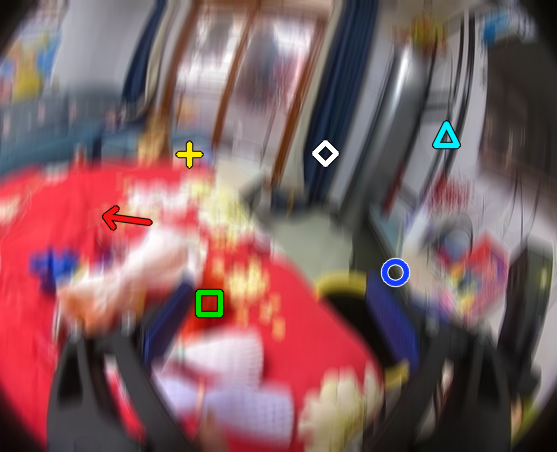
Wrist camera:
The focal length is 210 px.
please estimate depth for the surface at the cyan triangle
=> Roughly 42.2 inches.
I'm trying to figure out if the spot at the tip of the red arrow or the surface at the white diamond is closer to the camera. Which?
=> The spot at the tip of the red arrow.
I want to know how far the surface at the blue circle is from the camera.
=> Roughly 29.6 inches.
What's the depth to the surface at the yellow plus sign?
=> Roughly 50.6 inches.
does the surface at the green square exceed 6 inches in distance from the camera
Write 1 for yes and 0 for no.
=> 1
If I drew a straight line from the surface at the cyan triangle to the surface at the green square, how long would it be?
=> Roughly 66.3 inches.
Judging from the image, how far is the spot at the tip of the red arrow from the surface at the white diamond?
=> Roughly 74.1 inches.
